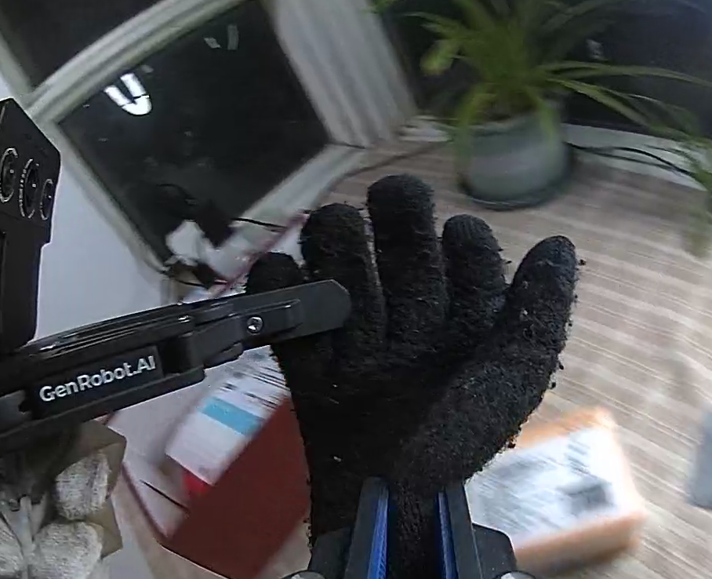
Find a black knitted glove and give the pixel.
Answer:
[424,355]

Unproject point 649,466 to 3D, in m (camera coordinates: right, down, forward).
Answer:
(0.195, 0.113, 0.263)

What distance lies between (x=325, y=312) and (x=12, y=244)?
0.379 feet

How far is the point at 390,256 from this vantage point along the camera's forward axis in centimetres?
18.4

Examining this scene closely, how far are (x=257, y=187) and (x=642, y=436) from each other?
66.3cm

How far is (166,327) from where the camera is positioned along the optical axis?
126 millimetres

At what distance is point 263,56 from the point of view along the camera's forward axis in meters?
0.707

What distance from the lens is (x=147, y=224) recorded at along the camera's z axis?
66.2 centimetres

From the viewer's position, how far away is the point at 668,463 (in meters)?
0.258

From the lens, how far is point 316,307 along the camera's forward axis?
0.570 ft

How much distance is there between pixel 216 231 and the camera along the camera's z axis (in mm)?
644

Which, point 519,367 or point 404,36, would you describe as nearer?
point 519,367

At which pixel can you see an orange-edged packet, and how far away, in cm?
(566, 497), 23.7 cm

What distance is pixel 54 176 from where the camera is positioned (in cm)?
18.1

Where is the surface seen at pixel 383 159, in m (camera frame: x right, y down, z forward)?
(0.041, -0.209, 0.759)

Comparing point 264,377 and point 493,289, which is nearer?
point 493,289

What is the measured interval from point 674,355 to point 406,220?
0.269 m

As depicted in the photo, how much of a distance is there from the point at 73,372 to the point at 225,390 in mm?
331
